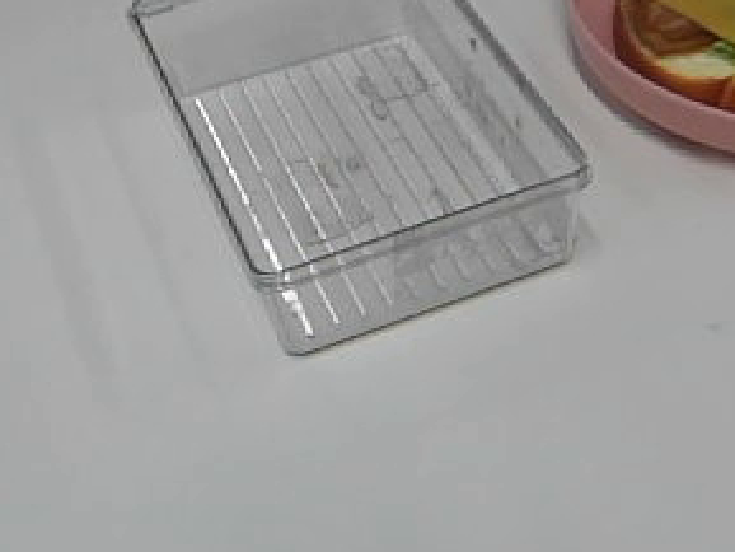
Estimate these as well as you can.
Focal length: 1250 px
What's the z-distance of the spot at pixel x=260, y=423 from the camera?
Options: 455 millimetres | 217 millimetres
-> 455 millimetres
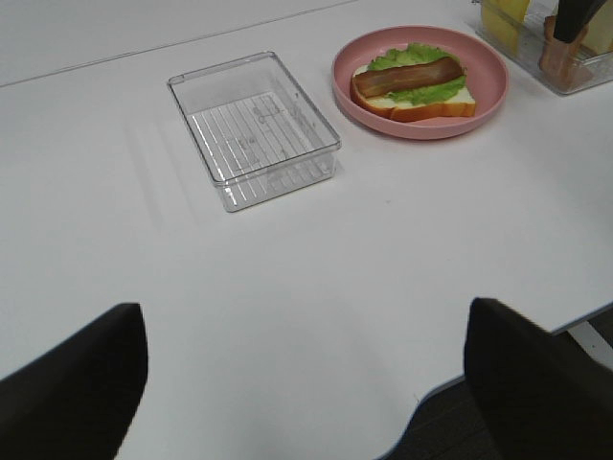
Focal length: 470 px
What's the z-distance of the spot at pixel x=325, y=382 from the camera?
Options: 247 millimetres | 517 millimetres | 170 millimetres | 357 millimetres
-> 357 millimetres
